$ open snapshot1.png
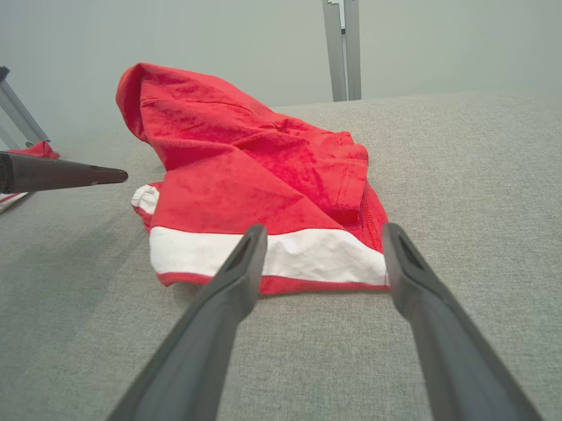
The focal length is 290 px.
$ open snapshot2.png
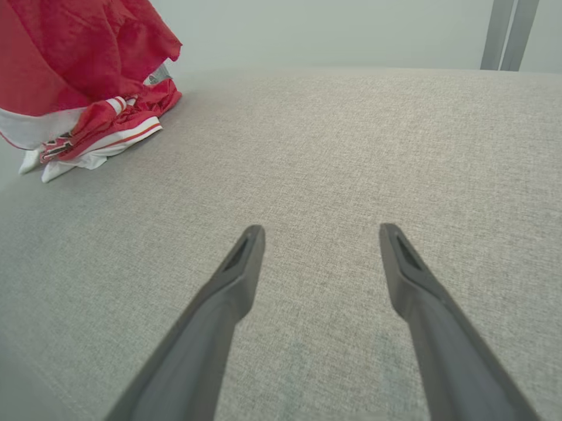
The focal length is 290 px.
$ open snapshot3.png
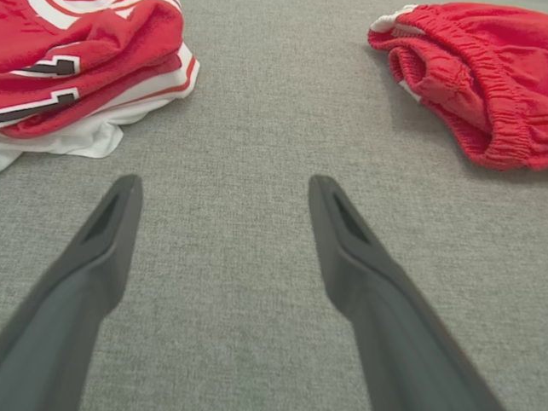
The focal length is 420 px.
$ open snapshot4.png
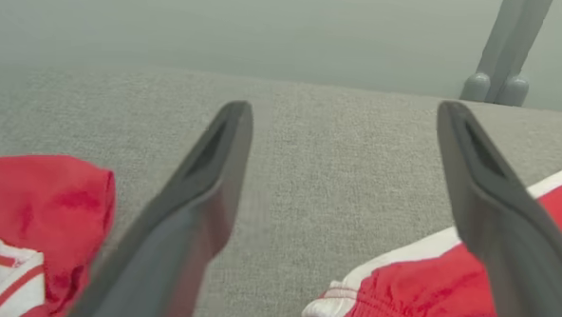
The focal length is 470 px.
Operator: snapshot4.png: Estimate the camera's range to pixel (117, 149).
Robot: 313 mm
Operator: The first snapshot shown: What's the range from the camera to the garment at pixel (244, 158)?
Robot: 244 mm
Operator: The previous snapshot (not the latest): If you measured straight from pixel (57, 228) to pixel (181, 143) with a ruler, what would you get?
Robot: 75 mm
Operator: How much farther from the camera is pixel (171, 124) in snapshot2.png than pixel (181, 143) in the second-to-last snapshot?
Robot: 178 mm
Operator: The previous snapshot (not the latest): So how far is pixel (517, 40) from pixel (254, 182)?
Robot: 178 mm
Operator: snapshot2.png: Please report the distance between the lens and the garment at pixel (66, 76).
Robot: 306 mm
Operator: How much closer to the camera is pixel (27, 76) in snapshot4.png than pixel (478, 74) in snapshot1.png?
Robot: 257 mm
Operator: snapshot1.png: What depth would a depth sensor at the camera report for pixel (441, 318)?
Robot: 67 mm
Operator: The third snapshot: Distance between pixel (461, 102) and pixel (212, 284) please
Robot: 156 mm
